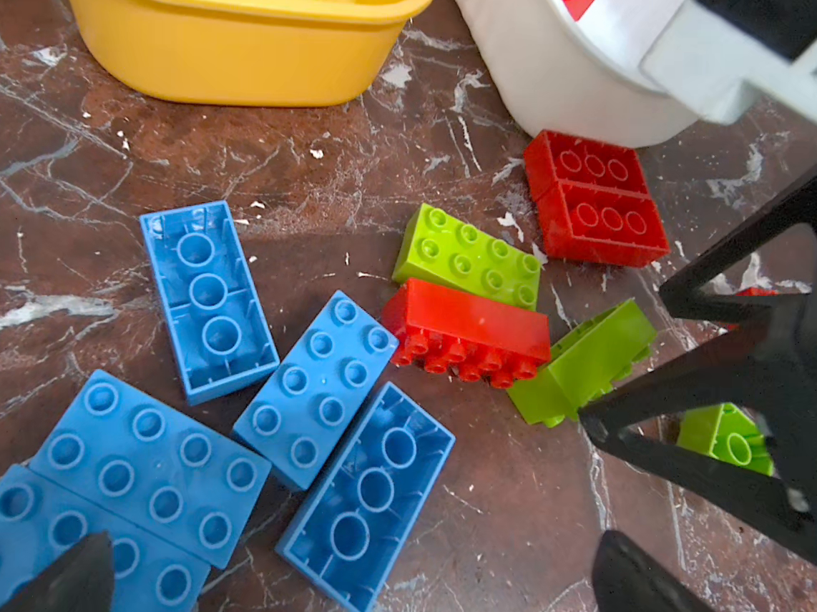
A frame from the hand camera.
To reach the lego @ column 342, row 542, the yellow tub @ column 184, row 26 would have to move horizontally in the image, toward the right.
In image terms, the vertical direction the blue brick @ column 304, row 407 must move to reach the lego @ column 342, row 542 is down.
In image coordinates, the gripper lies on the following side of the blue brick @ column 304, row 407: right.
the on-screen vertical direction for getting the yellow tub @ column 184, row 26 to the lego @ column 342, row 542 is down
